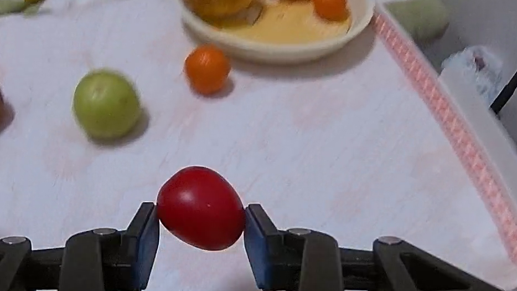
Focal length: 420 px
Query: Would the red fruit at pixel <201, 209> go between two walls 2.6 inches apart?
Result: Yes.
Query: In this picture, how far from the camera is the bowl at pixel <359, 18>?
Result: 14.7 inches or so.
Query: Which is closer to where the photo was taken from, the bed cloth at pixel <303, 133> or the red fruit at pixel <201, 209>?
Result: That's the red fruit.
